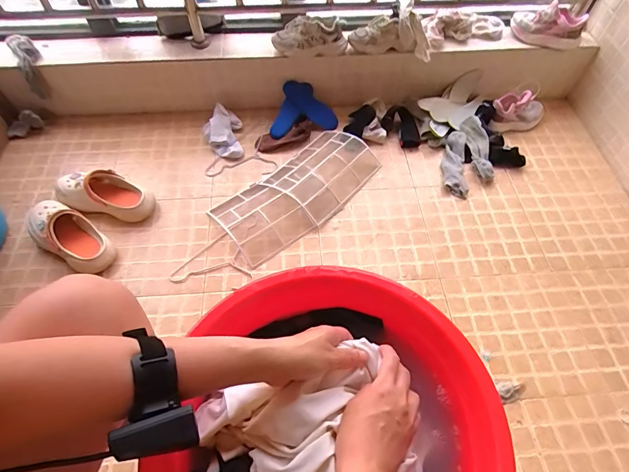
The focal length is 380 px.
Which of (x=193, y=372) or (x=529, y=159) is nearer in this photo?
(x=193, y=372)

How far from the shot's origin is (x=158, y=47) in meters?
1.128

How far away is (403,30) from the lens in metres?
1.134

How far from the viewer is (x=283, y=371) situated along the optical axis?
40.6cm

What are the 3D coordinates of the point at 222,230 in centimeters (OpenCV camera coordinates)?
(-25.6, -1.4, 105.8)

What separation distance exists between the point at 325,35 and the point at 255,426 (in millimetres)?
1070

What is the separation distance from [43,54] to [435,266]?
50.47 inches

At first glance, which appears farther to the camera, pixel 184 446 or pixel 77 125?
pixel 77 125

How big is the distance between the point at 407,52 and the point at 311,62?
0.983 feet

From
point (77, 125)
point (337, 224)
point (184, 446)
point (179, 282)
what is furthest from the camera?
point (77, 125)

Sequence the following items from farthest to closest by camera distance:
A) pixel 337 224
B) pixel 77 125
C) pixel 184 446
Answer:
pixel 77 125 → pixel 337 224 → pixel 184 446

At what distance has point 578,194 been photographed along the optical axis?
114.7 cm

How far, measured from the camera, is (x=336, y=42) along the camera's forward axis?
1153 mm

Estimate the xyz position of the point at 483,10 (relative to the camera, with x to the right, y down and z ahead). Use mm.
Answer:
(540, -722, 1222)

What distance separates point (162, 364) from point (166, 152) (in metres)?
0.988

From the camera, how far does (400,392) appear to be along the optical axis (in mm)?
424

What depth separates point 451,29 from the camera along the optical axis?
1.215 m

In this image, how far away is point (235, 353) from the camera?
38.9 centimetres

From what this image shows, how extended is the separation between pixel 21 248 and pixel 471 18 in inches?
58.46

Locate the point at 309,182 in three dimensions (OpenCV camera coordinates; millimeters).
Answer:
(-13, -154, 1094)

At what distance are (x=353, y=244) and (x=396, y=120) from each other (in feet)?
1.567

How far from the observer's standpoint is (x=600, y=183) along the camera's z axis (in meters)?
1.165

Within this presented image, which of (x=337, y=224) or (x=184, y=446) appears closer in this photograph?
(x=184, y=446)
